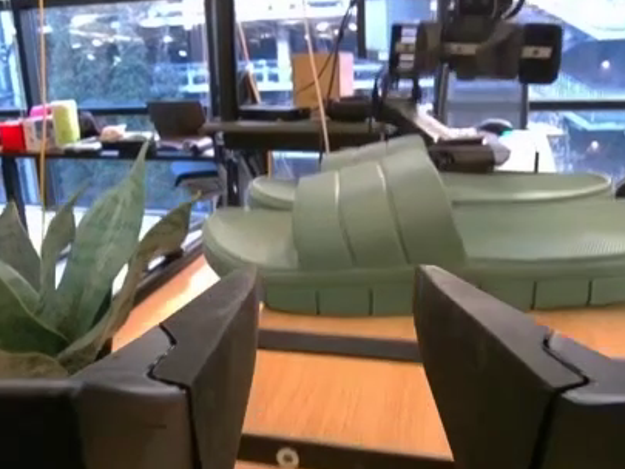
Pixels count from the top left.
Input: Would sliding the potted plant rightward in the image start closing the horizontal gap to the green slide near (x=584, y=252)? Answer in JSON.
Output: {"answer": "yes"}
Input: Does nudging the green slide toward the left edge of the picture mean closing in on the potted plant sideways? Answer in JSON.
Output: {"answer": "yes"}
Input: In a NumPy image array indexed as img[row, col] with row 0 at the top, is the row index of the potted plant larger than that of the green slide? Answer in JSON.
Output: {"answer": "yes"}
